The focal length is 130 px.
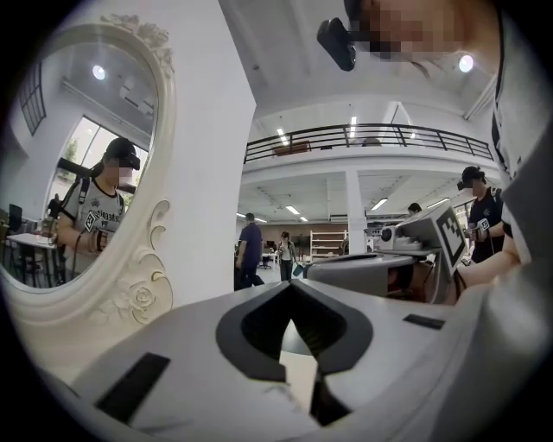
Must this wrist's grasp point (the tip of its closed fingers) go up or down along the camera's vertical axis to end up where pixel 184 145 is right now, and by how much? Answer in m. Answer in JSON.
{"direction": "up", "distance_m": 0.287}

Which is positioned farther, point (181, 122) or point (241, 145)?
point (241, 145)

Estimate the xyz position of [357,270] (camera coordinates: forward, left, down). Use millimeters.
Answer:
(97, -64, 44)

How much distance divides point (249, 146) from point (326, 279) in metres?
3.789

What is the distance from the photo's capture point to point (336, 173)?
2.351 meters

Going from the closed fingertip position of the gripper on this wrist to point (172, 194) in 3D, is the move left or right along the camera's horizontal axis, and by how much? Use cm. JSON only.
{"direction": "left", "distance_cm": 32.1}

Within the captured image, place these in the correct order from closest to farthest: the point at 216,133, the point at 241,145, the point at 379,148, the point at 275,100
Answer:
the point at 216,133
the point at 241,145
the point at 379,148
the point at 275,100

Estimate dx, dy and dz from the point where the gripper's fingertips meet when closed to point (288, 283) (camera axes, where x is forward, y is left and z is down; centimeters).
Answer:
(-0.8, 0.3, 0.1)

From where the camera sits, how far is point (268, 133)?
389.9 cm

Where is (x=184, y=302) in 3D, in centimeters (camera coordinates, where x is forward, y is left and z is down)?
(30.0, 29.9, 25.6)

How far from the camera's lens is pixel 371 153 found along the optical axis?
2046 mm

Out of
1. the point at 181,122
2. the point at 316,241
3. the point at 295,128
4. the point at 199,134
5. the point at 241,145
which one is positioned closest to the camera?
the point at 181,122

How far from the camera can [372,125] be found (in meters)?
2.410

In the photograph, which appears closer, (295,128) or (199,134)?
(199,134)

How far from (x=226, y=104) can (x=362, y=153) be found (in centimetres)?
251.8

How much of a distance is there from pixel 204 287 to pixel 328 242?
15.563ft

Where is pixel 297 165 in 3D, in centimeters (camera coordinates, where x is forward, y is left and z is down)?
(252.8, -31.1, -109.8)

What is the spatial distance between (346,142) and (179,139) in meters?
3.295

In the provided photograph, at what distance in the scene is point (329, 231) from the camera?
4639mm

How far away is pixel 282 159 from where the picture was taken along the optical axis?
256.5cm

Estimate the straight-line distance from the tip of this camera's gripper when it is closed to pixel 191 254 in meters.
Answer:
0.392

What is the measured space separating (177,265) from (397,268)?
0.470 meters

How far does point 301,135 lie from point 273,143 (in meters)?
0.758

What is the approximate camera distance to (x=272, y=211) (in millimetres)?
4477

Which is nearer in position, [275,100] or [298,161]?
[298,161]

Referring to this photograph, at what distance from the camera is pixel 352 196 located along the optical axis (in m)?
2.166

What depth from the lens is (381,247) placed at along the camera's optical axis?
0.489 feet
